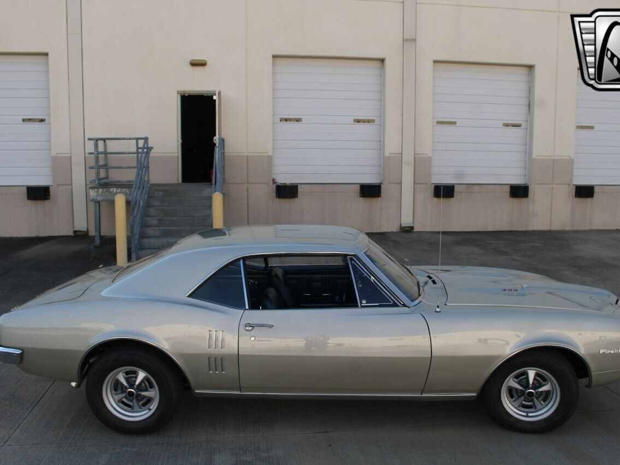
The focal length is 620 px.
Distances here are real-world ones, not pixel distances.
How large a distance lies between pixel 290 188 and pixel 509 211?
529 cm

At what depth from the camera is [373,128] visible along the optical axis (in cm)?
1442

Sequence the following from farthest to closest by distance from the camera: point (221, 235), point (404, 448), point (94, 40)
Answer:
point (94, 40)
point (221, 235)
point (404, 448)

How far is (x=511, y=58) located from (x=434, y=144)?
2.67 metres

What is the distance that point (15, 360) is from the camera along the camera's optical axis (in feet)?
14.3

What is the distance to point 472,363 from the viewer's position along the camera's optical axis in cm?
419

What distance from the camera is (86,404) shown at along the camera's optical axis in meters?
4.95

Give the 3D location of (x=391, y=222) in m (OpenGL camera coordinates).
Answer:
(1.89, 0.23, -14.42)

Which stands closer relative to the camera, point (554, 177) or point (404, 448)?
point (404, 448)

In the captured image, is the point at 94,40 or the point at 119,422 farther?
the point at 94,40

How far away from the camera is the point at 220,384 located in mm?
4284

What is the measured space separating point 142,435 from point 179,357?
25.4 inches

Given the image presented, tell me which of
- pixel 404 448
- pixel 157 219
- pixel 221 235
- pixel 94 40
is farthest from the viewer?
pixel 94 40

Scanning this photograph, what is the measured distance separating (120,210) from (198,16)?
537 cm

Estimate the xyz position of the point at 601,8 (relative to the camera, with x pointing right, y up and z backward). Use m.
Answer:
(6.86, 5.27, -14.53)

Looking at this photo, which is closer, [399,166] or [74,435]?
[74,435]

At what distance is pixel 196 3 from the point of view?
13486mm

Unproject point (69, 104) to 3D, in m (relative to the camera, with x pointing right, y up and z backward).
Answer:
(-5.13, 2.73, -13.39)

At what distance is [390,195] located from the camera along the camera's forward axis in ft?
47.0

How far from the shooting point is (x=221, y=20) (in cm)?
1354

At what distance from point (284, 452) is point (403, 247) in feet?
28.1

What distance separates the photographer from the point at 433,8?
14.1 meters

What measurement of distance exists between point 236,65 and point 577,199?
28.6ft
